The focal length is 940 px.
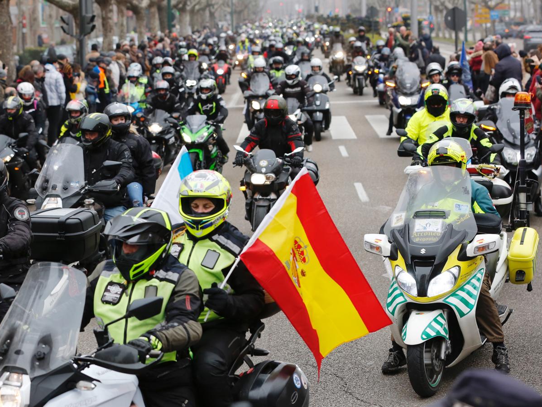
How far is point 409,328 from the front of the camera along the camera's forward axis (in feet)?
20.3

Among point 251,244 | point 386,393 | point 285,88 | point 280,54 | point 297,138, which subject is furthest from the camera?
point 280,54

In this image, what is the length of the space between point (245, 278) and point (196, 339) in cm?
82

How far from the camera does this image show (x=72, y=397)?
3.99 meters

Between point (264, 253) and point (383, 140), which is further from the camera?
point (383, 140)

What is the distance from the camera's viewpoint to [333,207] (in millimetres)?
13388

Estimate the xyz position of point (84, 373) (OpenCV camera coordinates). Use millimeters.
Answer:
(-847, 770, 4270)

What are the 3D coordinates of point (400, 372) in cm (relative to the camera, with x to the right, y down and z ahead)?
(94, 123, 686)

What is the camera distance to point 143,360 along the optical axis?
416cm

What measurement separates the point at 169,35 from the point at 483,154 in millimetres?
45485

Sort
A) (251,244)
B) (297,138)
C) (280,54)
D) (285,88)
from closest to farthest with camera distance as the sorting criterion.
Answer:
(251,244) → (297,138) → (285,88) → (280,54)

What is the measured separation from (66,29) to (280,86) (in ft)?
29.3

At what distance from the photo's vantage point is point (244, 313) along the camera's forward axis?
5.07 m

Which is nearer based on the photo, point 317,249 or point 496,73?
point 317,249

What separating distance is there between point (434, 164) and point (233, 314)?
283 centimetres

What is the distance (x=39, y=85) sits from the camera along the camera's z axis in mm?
17663

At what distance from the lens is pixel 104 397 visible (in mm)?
4100

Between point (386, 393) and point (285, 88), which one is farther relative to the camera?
point (285, 88)

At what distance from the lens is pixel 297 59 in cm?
2984

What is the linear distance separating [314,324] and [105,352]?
1777mm

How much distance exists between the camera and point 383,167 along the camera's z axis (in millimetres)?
16762

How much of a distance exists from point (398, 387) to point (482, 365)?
2.47 feet

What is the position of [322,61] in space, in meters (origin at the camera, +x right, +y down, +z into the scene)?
(2.90, -7.97, 52.95)
